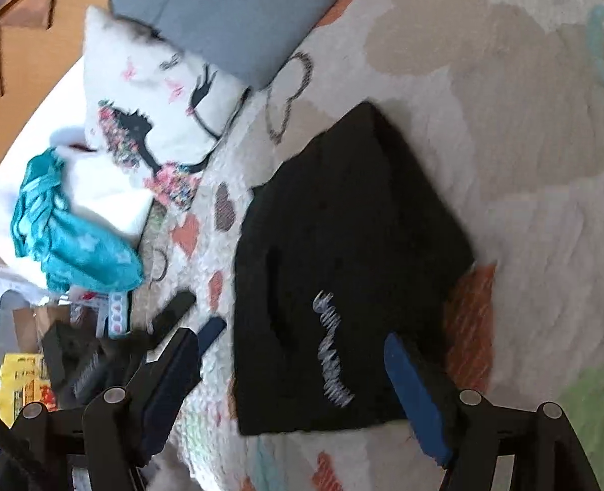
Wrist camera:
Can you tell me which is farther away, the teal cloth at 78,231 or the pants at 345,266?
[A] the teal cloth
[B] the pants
[A]
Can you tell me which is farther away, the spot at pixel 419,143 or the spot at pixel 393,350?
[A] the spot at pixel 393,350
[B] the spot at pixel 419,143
[B]
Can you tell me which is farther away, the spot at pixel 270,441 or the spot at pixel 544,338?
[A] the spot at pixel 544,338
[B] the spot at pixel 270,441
[B]
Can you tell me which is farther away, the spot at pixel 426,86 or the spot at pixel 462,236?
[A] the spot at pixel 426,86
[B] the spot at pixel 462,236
[A]
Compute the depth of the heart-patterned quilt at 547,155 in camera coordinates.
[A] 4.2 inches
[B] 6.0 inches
[A]
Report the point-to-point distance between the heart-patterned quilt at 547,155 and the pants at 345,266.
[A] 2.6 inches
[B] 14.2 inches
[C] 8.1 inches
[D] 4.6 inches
[D]
